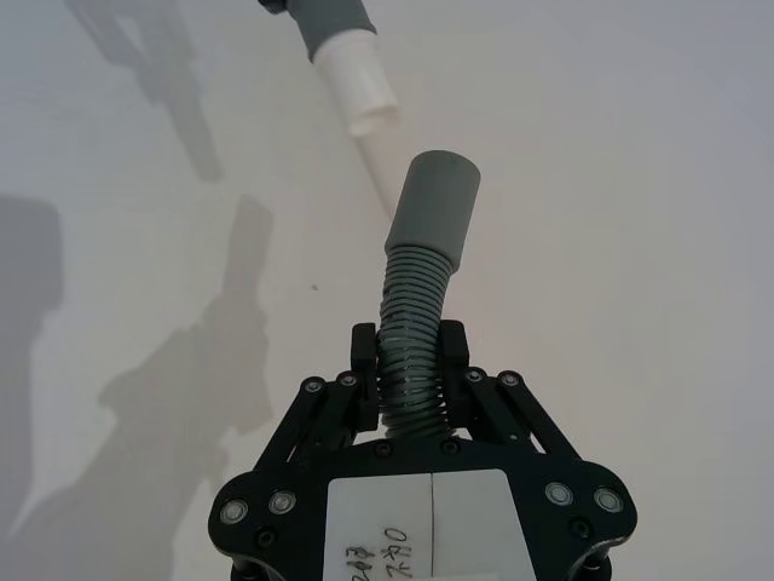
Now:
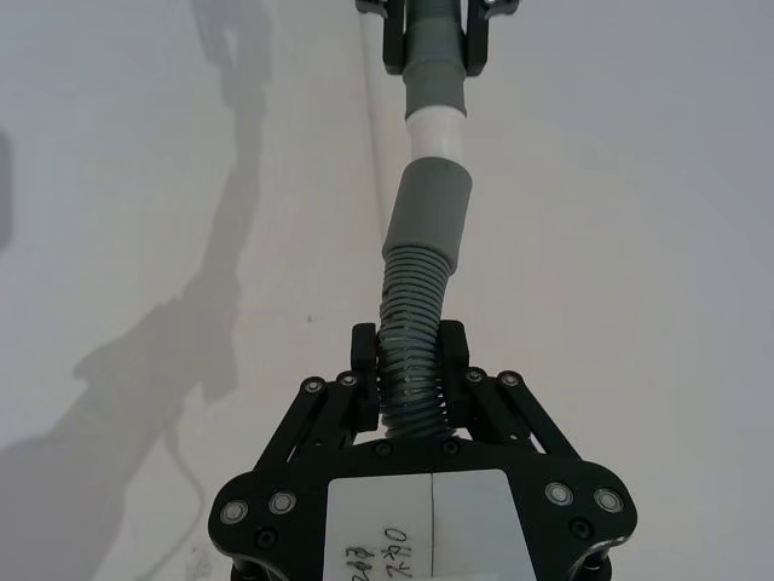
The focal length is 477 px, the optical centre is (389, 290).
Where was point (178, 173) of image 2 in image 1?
[98, 208]
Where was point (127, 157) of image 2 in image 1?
[31, 212]
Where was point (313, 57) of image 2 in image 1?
[215, 19]
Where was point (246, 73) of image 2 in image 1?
[139, 66]
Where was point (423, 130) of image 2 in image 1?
[325, 74]
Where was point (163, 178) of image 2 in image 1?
[83, 219]
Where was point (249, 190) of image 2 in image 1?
[188, 196]
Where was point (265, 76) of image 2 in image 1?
[164, 62]
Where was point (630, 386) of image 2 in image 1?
[668, 263]
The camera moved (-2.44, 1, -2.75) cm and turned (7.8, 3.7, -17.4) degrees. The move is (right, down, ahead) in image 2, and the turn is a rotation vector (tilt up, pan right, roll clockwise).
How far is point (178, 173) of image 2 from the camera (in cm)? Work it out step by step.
Same point in image 1: (98, 208)
Lens distortion: small
Without the rotation = (98, 208) rotated by (-7.8, -3.7, 17.4) degrees = (92, 182)
Disparity in x = 92 − 178 = -86 px
Pixels from centre = 92 − 389 = -297 px
Depth = (focal length × move right − pixels from centre × move ahead) ÷ disparity = (477 × (-2.44) − (-297) × (-2.75)) ÷ (-86) = (-1163.88 − 816.75) ÷ (-86) = -1980.63 ÷ (-86) = 23.0 cm
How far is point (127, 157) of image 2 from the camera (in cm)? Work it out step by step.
Same point in image 1: (31, 212)
Lens distortion: small
Without the rotation = (31, 212) rotated by (-7.8, -3.7, 17.4) degrees = (24, 165)
Disparity in x = 24 − 127 = -103 px
Pixels from centre = 24 − 389 = -365 px
Depth = (focal length × move right − pixels from centre × move ahead) ÷ disparity = (477 × (-2.44) − (-365) × (-2.75)) ÷ (-103) = (-1163.88 − 1003.75) ÷ (-103) = -2167.63 ÷ (-103) = 21.0 cm
